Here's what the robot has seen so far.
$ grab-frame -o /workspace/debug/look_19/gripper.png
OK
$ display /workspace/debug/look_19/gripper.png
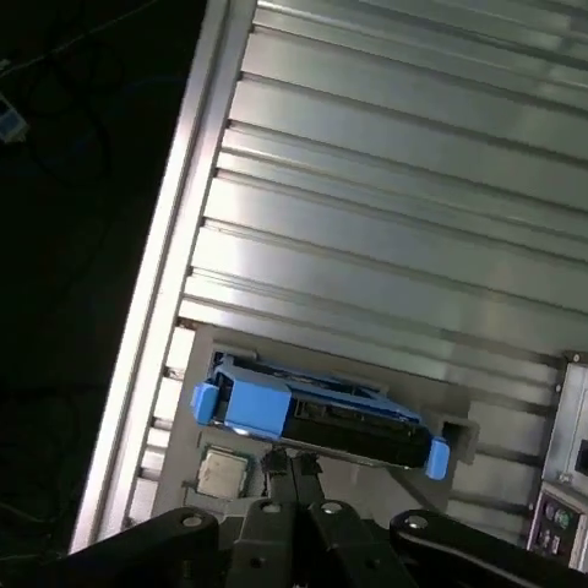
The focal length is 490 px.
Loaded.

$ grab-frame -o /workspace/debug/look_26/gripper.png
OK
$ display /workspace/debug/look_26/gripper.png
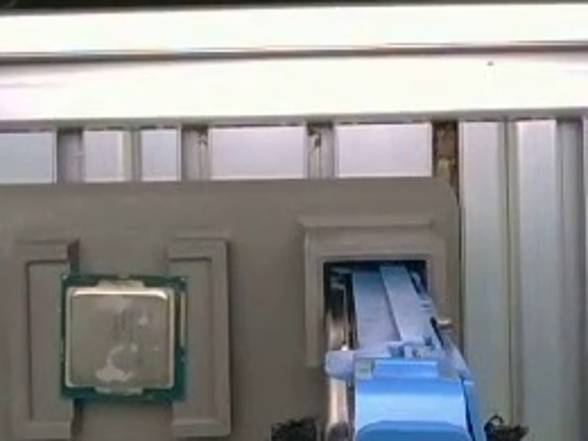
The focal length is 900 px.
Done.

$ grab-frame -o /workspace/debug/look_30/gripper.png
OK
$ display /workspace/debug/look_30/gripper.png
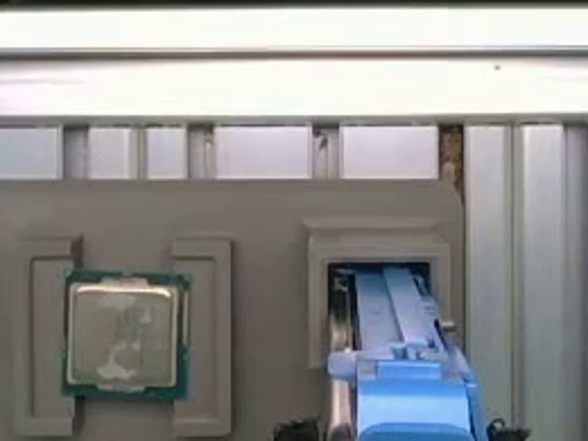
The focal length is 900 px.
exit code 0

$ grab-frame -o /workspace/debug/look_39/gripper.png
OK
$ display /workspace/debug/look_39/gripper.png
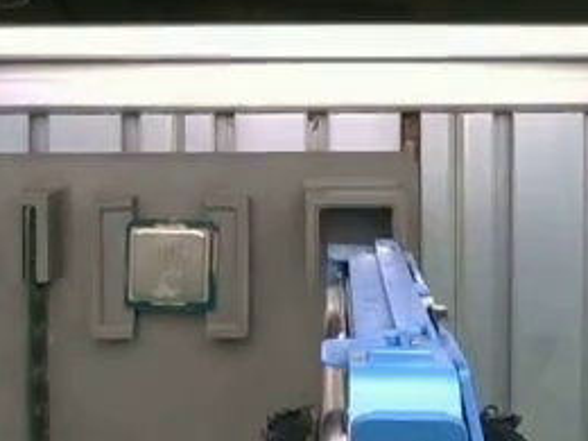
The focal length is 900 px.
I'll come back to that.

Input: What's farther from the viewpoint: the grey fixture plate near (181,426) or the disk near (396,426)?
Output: the grey fixture plate
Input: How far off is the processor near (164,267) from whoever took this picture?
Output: 360 mm
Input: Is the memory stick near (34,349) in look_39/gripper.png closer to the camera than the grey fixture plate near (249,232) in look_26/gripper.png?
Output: no
